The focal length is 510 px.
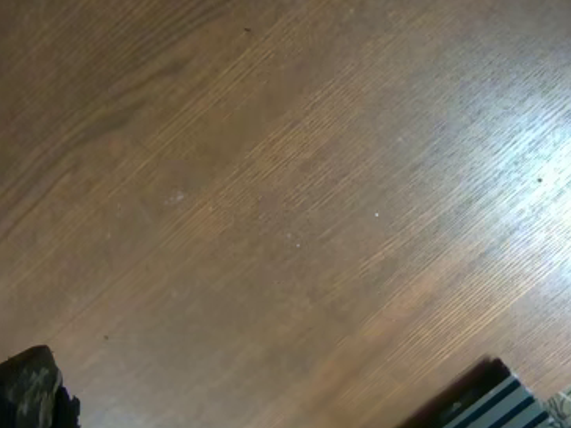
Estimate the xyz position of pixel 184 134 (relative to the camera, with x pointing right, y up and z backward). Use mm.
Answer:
(-66, 53, -334)

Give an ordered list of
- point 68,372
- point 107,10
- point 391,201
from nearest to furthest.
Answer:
point 107,10 → point 391,201 → point 68,372

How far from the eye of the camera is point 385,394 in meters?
0.403

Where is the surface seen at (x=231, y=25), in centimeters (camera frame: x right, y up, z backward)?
(-3.4, 11.8, -31.4)

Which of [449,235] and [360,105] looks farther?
[449,235]

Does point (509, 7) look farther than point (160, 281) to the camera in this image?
No

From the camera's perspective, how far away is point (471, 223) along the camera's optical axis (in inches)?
14.22

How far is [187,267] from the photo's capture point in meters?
0.363

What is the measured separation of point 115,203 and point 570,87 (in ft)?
1.043

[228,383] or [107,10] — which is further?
[228,383]

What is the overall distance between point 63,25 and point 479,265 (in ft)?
1.064

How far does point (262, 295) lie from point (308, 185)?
8.8cm

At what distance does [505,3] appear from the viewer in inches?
12.43

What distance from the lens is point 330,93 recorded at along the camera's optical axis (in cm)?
32.9

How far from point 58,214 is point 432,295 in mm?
270

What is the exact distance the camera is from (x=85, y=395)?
39.2cm

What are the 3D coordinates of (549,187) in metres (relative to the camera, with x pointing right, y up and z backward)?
(0.189, 0.019, -0.355)

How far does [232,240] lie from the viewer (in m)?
0.358

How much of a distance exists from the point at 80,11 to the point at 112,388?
26.6 centimetres

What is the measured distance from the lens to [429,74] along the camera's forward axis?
0.328 m

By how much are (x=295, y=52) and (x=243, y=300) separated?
17.7cm

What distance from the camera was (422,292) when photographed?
0.377 metres

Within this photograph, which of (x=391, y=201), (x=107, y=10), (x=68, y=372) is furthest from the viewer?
(x=68, y=372)
